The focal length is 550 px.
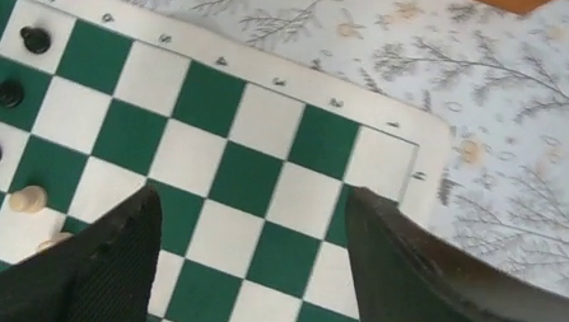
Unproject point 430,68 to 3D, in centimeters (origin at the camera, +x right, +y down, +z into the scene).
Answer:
(9.1, -5.8, 34.5)

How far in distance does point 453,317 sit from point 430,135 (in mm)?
282

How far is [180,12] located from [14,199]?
144 millimetres

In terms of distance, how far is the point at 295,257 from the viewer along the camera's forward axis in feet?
1.09

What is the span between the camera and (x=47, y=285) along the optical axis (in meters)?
0.08

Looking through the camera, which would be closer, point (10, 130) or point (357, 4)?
point (10, 130)

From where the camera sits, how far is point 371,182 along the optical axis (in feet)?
1.11

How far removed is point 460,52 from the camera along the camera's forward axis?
13.69 inches

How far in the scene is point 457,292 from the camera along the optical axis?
79 millimetres

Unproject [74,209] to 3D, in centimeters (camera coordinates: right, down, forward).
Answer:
(-12.2, 2.8, 31.6)

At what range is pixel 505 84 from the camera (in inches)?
13.81

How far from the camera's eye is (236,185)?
327 millimetres

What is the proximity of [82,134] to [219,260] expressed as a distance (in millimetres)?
109

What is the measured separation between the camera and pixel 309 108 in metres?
0.33

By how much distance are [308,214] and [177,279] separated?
0.09m

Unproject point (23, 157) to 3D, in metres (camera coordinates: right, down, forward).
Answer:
(-0.152, -0.002, 0.313)

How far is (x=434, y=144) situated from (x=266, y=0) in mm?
136

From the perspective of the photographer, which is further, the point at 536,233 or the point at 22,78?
the point at 536,233

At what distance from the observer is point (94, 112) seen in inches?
12.53

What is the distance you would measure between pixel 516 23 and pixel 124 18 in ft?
0.81
